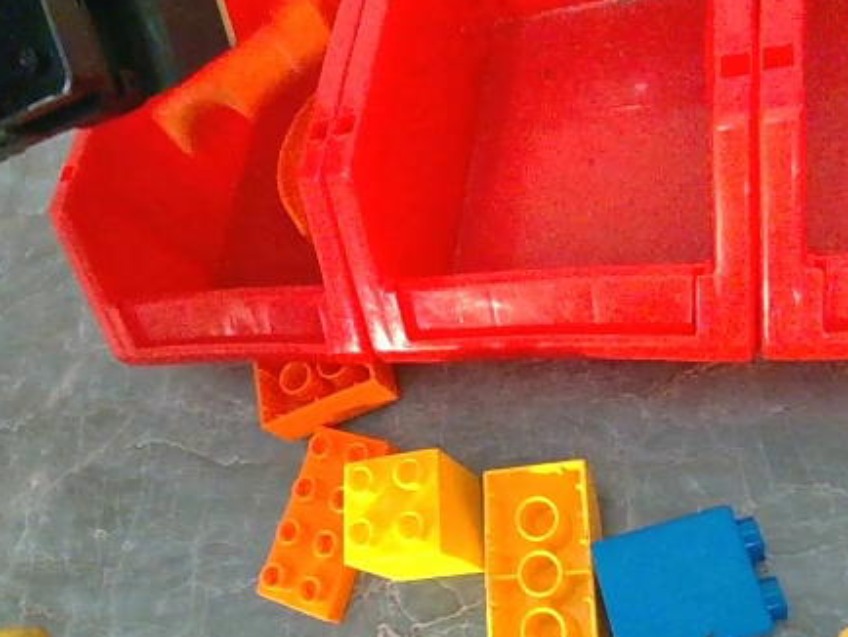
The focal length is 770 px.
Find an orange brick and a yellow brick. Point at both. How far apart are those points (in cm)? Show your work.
Orange brick: at (307, 579), depth ≈ 25.8 cm
Yellow brick: at (413, 503), depth ≈ 22.5 cm
Gap in the image plane ≈ 4.8 cm
Depth gap = 25.8 - 22.5 = 3.3 cm
Distance = √(gap in the image plane² + depth gap²) = √(4.8² + 3.3²) = 5.8 cm
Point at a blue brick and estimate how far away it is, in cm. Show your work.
Position in the image: (680, 585)
Edges: (606, 608), (759, 566)
Span in the image = √((759 - 606)² + (608 - 566)²) = 159 px
Actual span ≈ 4.0 cm
Depth = focal length · actual span / span in the image = 770 · 4.0 / 159 = 19.4 cm
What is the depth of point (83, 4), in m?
0.176
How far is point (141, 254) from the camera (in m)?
0.309
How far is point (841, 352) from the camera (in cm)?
20.0
